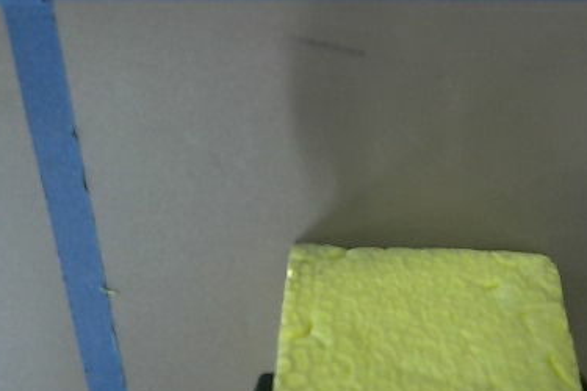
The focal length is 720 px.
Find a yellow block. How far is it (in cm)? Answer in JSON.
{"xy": [423, 366], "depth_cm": 13.0}
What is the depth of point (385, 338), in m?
0.14
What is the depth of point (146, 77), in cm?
14.9
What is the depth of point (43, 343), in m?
0.18
